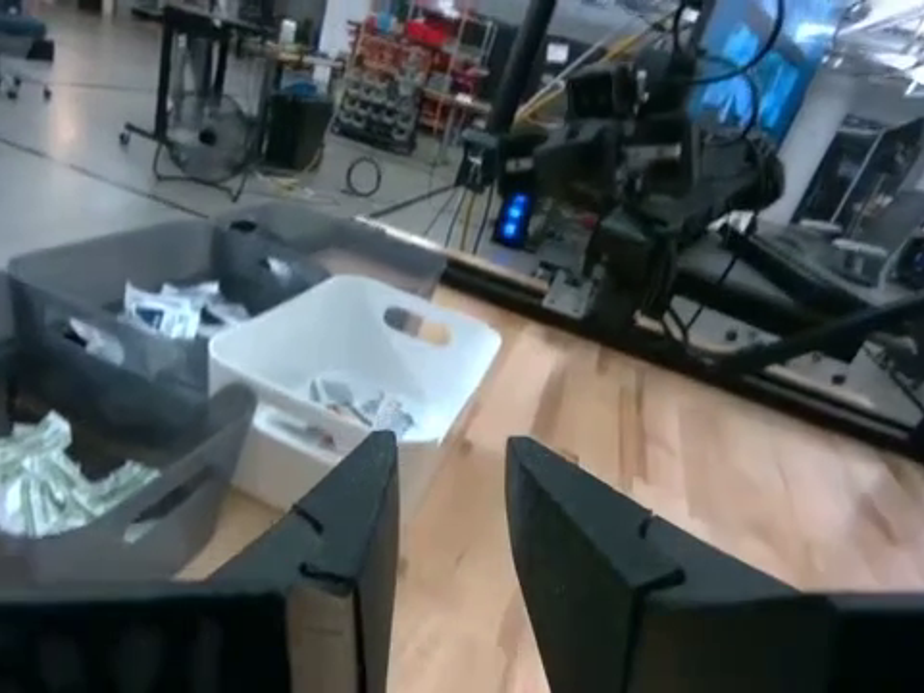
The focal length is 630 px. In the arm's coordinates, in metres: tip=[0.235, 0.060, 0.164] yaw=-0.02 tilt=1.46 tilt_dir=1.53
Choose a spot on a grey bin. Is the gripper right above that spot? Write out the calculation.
Grey bin: pixel (41, 478)
Where the gripper would land: below the picture
Gap right in the picture ≈ -0.145 m
Gap up in the picture ≈ 0.138 m
Picture right, in the arm's axes = (cos(yaw), sin(yaw)) = (cos(-0.02), sin(-0.02)) = (1.000, -0.020)
Picture up, in the arm's axes = (-sin(yaw), cos(yaw)) = (0.020, 1.000)
Move = gap right × picture right + gap up × picture up = -0.145 × (1.000, -0.020) + 0.138 × (0.020, 1.000) = (-0.142, 0.141) m
New position = tip + move = (0.235, 0.060) + (-0.142, 0.141) = (0.093, 0.201) m
Distance to move = √((-0.142)² + 0.141²) = 0.200 m
Lined up (within 0.02 m)? 0.200 ≥ 0.02, so no
